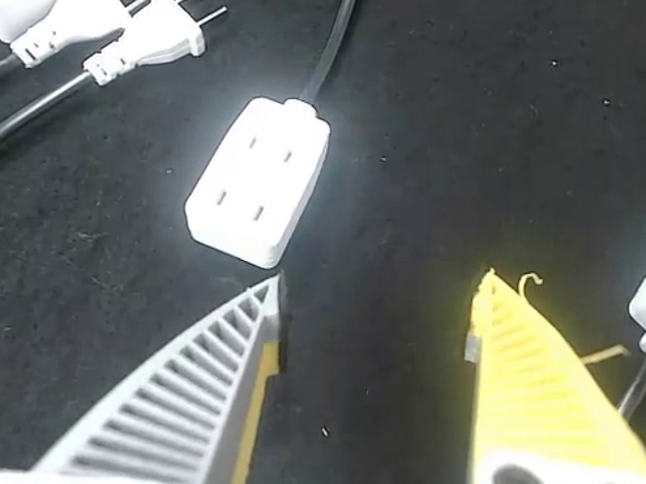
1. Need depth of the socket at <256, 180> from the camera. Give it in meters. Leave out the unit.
0.176
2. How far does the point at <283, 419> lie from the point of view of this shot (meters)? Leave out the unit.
0.172
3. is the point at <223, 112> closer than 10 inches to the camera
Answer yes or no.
yes
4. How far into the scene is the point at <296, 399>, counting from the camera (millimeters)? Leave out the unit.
175
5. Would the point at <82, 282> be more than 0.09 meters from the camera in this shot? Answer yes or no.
yes
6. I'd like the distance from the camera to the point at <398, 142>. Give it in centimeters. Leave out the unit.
21.0
